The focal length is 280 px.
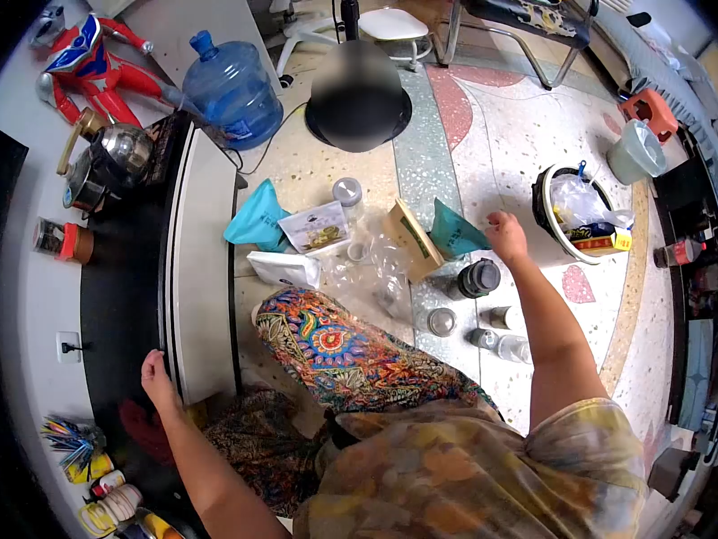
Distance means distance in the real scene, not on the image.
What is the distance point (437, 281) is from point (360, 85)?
0.819 m

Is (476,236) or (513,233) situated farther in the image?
(476,236)

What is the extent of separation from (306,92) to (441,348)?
1.069 meters

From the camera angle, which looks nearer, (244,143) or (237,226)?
(237,226)

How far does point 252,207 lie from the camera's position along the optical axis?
61.3cm

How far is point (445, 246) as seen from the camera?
26.22 inches

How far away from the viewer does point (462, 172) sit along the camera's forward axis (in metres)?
0.845

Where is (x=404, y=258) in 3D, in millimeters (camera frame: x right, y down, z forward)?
(116, -29, 708)

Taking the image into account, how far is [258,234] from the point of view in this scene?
658 mm

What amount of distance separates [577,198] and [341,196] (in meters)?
0.579

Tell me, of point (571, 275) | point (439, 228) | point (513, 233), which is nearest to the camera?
point (513, 233)

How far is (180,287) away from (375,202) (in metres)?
0.596

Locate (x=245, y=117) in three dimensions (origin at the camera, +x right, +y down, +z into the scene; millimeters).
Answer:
(-384, -509, 766)

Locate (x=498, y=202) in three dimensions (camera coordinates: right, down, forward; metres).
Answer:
(0.464, -0.228, 0.819)

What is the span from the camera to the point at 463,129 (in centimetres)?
87.2

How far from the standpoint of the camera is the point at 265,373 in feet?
2.620

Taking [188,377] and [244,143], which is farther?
[244,143]

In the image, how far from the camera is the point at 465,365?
742 mm

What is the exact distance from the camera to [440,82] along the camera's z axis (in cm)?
91.6

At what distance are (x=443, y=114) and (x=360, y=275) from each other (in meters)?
0.686

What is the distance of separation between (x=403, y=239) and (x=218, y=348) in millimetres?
537

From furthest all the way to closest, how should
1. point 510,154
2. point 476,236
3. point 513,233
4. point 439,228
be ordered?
point 510,154 > point 439,228 > point 476,236 > point 513,233

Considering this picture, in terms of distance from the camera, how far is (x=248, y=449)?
0.371 m
